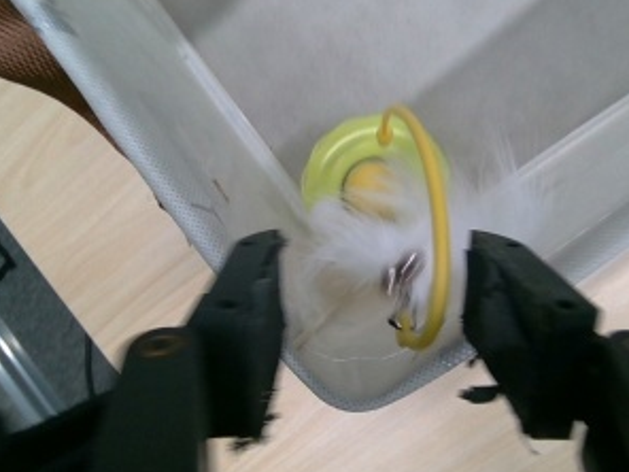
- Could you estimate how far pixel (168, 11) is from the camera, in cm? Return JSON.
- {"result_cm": 32.2}
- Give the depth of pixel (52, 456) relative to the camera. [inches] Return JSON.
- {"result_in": 2.5}
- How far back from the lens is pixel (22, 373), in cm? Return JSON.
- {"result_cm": 110.2}
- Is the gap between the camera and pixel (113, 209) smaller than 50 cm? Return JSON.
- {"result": true}
